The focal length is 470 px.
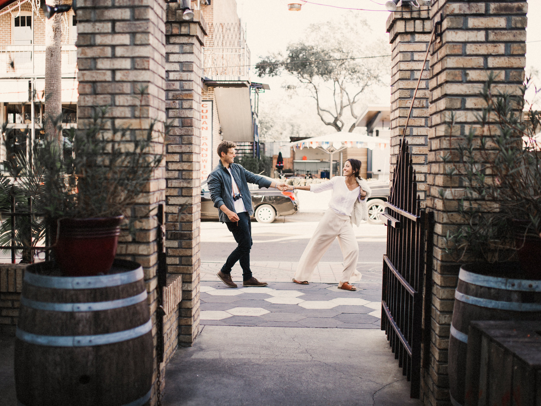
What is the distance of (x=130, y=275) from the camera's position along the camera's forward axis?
2.33 m

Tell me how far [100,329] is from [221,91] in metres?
17.6

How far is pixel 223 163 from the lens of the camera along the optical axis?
20.0 ft

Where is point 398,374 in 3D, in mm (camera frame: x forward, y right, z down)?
(3695, 1007, 1347)

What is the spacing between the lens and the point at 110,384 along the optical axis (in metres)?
2.20

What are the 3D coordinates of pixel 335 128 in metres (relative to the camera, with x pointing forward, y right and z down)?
(36.84, 5.12, -5.89)

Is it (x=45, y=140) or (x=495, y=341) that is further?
(x=45, y=140)

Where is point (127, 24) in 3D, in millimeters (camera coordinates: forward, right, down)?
(2933, -898, -1121)

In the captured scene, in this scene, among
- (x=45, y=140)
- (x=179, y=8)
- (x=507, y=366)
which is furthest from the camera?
(x=179, y=8)

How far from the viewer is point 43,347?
217cm

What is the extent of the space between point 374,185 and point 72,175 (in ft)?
40.0

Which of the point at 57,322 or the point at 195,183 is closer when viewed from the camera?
the point at 57,322

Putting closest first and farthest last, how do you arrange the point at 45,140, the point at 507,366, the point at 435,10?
1. the point at 507,366
2. the point at 45,140
3. the point at 435,10

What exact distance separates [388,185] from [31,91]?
44.1ft

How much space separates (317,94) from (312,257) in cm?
2892

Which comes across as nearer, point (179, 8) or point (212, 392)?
point (212, 392)

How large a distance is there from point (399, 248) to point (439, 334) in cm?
107

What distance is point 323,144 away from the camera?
17.1m

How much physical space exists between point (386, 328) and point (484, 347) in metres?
2.39

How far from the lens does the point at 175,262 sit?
13.7ft

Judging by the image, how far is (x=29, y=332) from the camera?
87.0 inches

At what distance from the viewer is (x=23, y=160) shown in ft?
8.43

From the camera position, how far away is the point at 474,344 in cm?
226
